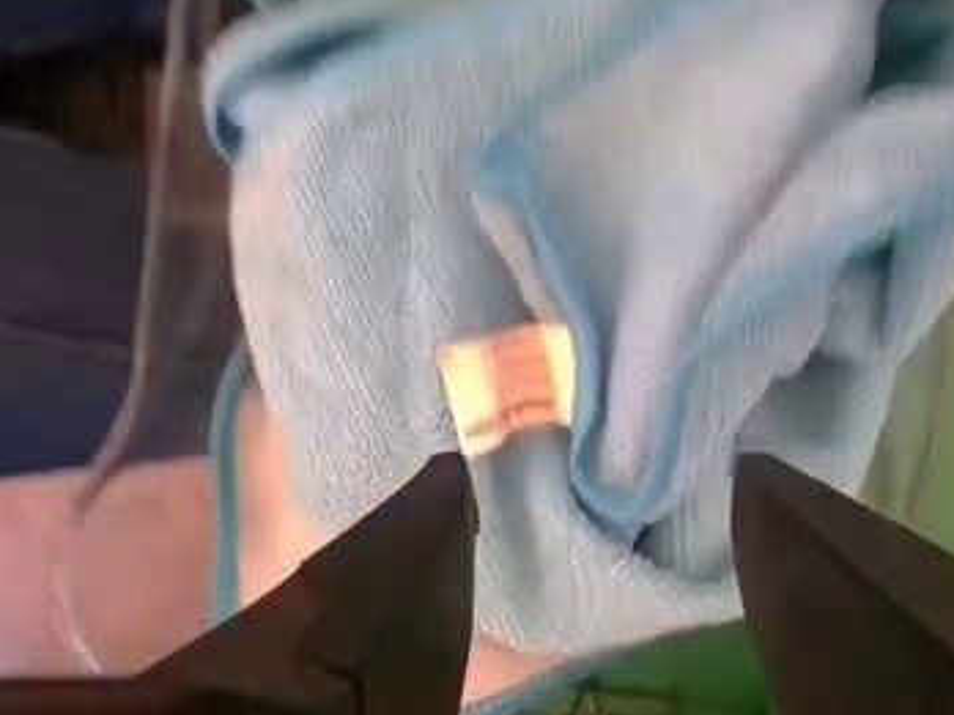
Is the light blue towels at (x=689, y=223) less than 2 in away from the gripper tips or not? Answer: No
